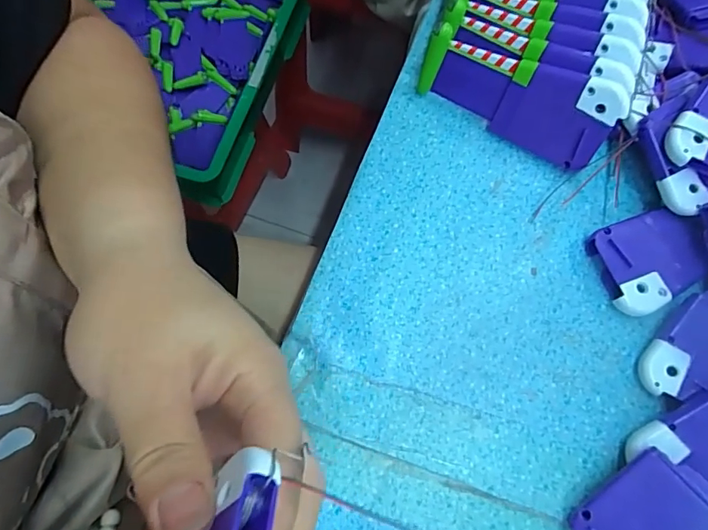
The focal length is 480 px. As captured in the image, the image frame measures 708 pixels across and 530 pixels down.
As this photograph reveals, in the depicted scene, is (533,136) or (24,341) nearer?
(24,341)

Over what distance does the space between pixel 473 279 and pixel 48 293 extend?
21.7 cm

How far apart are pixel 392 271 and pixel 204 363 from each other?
13.4 centimetres

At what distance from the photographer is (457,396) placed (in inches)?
9.78

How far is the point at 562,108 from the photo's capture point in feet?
0.883

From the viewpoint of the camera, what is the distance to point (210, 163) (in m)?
0.561

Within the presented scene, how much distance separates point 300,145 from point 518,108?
0.896m

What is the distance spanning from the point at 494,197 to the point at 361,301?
0.104 meters

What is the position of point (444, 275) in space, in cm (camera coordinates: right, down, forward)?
(5.2, 0.6, 27.1)

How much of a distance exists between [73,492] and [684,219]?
0.396m

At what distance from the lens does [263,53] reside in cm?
61.1

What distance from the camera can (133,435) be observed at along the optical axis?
14.3 centimetres

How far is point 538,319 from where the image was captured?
260mm

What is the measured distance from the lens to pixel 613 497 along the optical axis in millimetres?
215

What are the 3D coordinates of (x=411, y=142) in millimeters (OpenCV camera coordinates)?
(37, -77, 301)

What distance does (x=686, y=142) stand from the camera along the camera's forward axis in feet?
0.815

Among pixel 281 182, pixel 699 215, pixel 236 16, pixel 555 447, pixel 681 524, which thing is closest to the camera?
pixel 681 524

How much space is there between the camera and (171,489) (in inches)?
5.37

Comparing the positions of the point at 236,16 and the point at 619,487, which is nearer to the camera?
the point at 619,487

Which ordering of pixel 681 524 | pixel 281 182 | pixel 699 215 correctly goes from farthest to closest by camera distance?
pixel 281 182 > pixel 699 215 > pixel 681 524

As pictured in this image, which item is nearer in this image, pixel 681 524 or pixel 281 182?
pixel 681 524

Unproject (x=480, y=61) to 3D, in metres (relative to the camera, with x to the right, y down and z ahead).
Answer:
(0.076, -0.121, 0.281)

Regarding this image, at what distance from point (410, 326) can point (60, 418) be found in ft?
0.632
